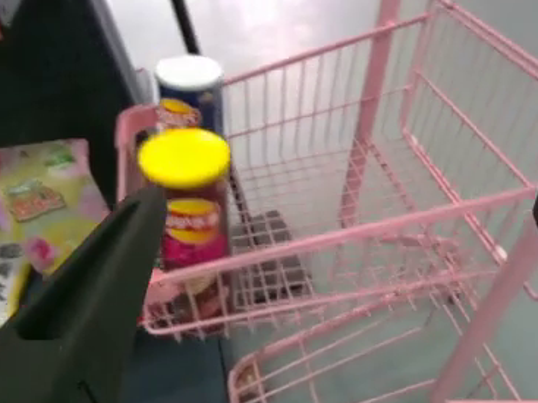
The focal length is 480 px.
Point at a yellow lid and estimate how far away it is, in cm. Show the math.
Position in the image: (183, 157)
Edges: (138, 158), (229, 158)
Size in the image = 229 - 138 = 91 px
Actual size ≈ 6.6 cm
Depth = focal length × actual size / size in the image = 480 × 6.6 / 91 = 34.8 cm
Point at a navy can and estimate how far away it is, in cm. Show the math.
Position in the image: (189, 75)
Edges: (161, 96), (221, 95)
Size in the image = √((221 - 161)² + (96 - 95)²) = 60 px
Actual size ≈ 5.9 cm
Depth = focal length × actual size / size in the image = 480 × 5.9 / 60 = 47.2 cm
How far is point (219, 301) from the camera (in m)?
0.456
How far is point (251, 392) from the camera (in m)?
1.020
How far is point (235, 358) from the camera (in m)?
1.161
